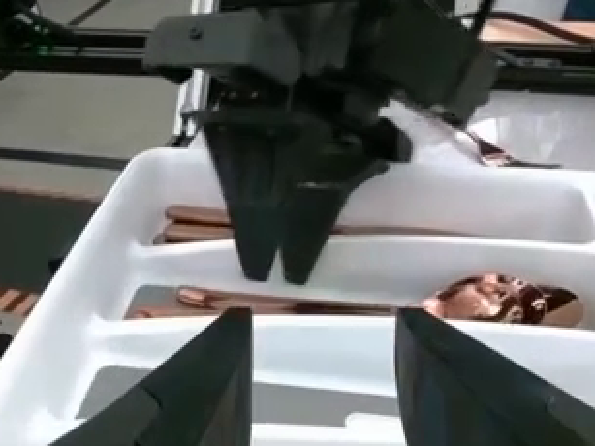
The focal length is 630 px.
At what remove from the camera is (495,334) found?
273 mm

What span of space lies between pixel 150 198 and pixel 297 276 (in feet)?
0.367

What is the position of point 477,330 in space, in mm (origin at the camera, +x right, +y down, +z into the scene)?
(77, 46, 275)

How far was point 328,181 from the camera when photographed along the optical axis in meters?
0.323

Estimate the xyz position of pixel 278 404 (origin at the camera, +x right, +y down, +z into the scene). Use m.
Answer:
(-0.009, 0.083, 0.289)

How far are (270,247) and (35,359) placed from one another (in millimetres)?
113

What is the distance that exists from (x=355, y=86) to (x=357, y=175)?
5.1 centimetres

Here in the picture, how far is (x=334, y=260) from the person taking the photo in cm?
33.3

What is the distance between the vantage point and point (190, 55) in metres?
0.225

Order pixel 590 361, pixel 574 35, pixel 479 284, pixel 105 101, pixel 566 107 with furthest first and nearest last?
pixel 105 101, pixel 574 35, pixel 566 107, pixel 479 284, pixel 590 361

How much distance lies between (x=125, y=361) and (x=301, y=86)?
0.158 m

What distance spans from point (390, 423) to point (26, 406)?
15.7 centimetres

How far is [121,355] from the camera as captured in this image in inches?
12.05

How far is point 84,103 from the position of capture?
7.966ft

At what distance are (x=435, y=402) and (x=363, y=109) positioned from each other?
231 millimetres

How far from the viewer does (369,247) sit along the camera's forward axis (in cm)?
32.8

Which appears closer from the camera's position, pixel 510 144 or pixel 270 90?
pixel 270 90

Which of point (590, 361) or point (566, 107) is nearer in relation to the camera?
point (590, 361)

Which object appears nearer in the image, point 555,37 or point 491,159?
point 491,159

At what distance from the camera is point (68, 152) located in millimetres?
2125

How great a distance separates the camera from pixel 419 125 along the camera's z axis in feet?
1.673

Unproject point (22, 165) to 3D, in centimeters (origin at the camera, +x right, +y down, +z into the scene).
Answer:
(-92.8, -19.2, 206.1)

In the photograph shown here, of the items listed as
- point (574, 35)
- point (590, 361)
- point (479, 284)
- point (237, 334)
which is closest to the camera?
point (237, 334)
